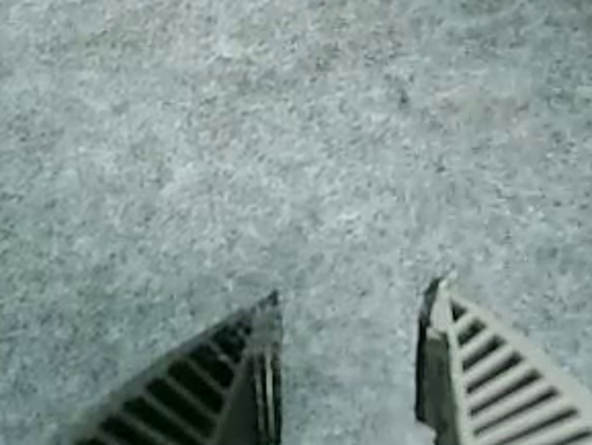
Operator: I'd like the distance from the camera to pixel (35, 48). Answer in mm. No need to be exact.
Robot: about 223 mm
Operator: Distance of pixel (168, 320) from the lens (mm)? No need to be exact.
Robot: about 185 mm
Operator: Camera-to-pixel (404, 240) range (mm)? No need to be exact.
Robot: about 180 mm
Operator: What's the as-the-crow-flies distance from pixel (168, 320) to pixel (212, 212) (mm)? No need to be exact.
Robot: about 24 mm
